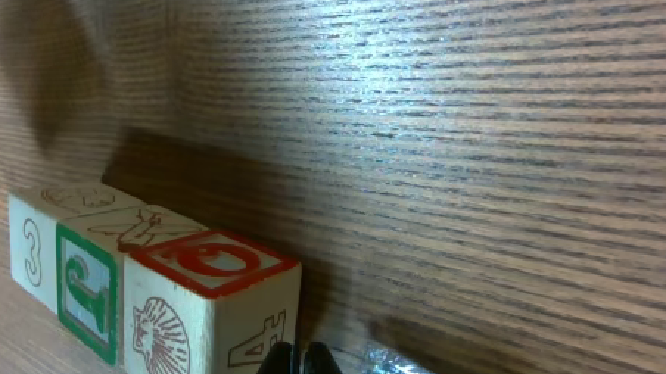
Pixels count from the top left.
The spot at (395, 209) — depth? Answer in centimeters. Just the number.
10.0
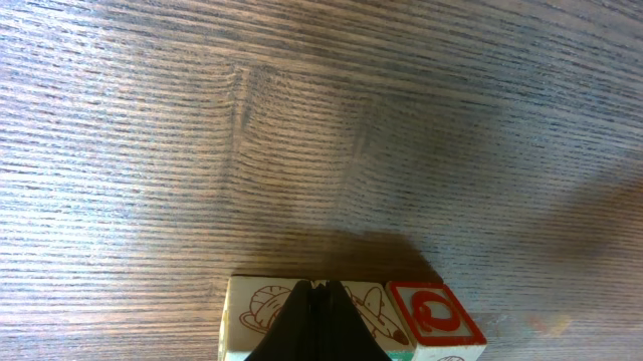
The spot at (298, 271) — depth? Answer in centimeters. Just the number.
12.0
